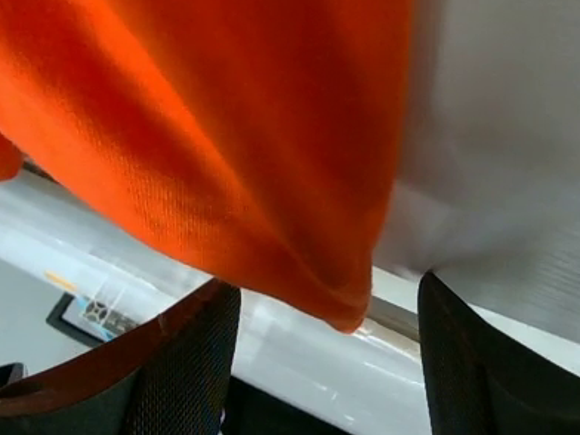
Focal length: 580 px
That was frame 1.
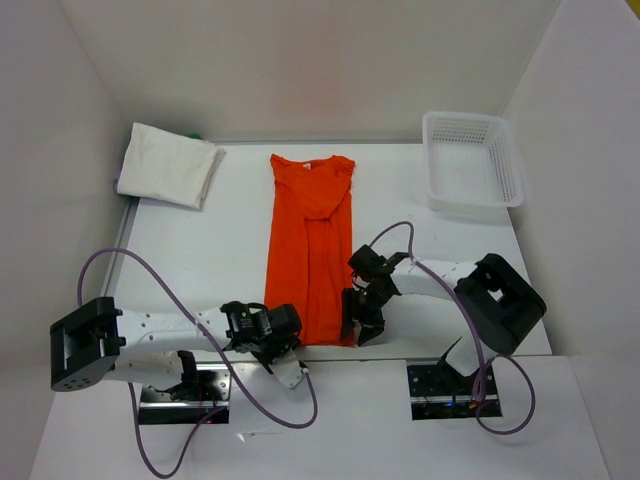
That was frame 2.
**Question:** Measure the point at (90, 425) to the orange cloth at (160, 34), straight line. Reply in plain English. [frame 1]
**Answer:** About 5.0 cm.

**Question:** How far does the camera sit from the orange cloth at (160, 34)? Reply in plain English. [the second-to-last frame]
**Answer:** Roughly 8.1 cm.

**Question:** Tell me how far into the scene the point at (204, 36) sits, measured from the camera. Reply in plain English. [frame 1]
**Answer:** About 8.1 cm from the camera.

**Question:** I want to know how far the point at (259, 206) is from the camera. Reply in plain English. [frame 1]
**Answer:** The point at (259, 206) sits about 10.0 cm away.

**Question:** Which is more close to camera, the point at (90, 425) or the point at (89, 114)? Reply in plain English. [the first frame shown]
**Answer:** That's the point at (90, 425).

